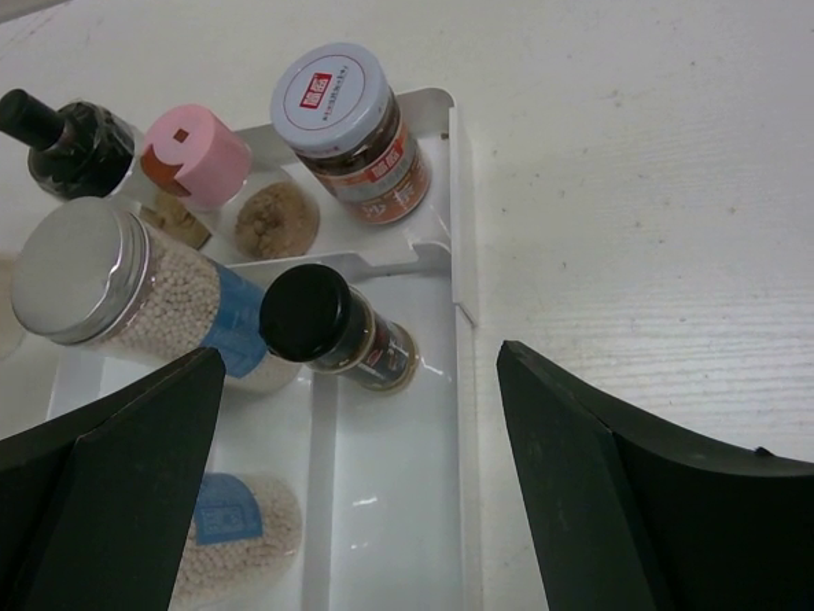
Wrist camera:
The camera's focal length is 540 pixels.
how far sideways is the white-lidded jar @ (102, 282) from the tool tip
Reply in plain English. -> Roughly 3.7 inches to the left.
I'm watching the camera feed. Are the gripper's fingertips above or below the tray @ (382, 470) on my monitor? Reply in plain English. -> In the photo, the gripper's fingertips are above the tray @ (382, 470).
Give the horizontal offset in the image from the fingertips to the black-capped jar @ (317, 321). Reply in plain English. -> From here, 0.7 inches to the left.
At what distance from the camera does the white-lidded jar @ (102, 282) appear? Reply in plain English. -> I'd estimate 7.7 inches.
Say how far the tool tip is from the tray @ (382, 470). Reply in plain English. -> The fingertips are 6.4 inches from the tray.
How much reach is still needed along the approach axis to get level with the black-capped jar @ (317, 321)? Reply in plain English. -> The black-capped jar @ (317, 321) is 1.7 inches ahead.
